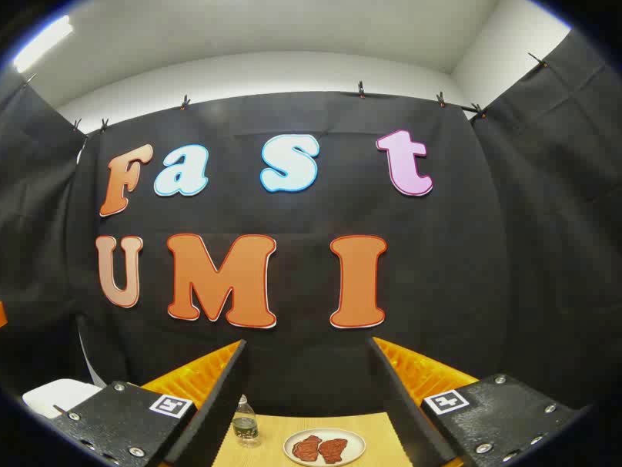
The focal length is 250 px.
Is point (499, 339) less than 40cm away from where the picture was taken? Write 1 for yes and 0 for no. 0
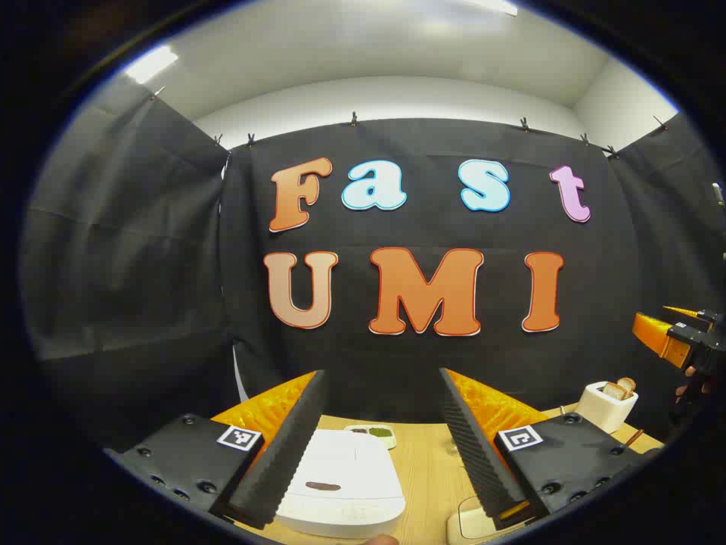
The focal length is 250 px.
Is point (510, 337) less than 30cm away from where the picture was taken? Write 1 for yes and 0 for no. 0
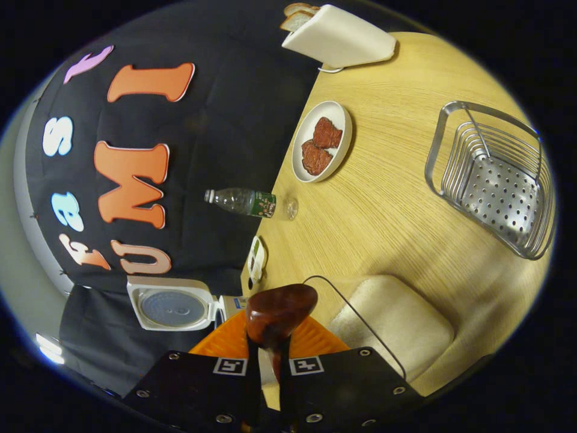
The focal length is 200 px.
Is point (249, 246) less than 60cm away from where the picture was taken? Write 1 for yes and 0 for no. 0
